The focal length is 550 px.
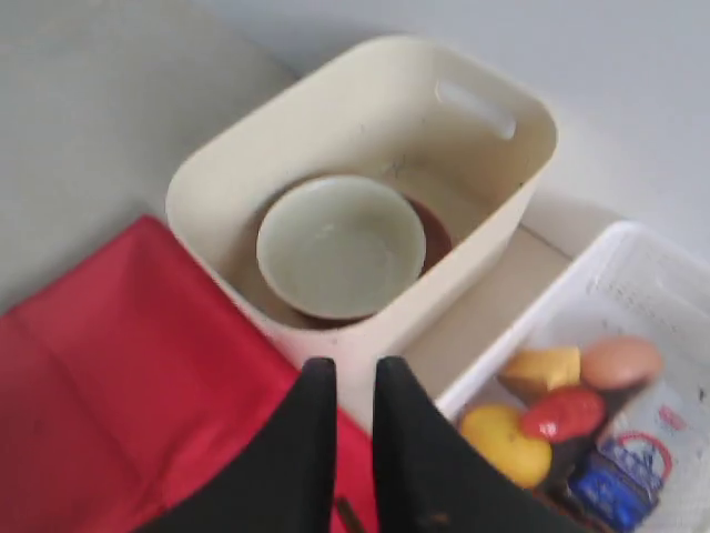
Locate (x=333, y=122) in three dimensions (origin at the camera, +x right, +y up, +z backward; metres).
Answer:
(-0.016, 0.101, -0.448)

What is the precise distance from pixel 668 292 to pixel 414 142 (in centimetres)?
23.9

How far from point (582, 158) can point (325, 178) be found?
203mm

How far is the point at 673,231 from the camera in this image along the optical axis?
14.53 inches

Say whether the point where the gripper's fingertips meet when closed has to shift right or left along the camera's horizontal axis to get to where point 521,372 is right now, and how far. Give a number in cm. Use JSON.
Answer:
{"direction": "right", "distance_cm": 11.6}

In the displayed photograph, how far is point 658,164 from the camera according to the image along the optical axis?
0.345 meters

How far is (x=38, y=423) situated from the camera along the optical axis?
1.371 feet

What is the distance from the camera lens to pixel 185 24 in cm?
66.4

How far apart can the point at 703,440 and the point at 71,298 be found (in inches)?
18.79

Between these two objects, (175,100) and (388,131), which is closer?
(388,131)

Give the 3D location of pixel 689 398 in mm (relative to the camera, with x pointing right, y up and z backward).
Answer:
(242, -109, -396)

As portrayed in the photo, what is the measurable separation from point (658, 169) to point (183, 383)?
366 millimetres

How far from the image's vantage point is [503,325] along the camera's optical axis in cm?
43.9

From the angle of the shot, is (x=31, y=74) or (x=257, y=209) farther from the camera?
(x=31, y=74)

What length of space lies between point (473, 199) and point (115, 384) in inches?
13.18

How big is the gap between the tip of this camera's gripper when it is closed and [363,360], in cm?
25.5

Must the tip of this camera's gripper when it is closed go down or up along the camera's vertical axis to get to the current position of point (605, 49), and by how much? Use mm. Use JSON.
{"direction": "up", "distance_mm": 145}

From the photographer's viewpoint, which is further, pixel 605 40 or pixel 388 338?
pixel 388 338

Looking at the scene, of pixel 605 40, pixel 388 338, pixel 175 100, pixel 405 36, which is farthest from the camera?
pixel 175 100

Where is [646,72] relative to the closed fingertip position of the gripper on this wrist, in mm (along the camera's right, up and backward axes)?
(165, 129, -190)

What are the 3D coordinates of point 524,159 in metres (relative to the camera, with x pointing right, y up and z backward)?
(0.127, 0.064, -0.406)

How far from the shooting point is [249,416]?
40.9cm

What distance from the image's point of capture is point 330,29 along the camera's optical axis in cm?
50.1

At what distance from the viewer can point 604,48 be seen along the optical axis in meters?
0.318

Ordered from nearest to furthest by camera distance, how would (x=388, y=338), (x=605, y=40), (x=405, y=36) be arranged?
(x=605, y=40) < (x=388, y=338) < (x=405, y=36)

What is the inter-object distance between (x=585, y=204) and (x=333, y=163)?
8.18 inches

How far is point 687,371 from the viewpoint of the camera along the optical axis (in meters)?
0.407
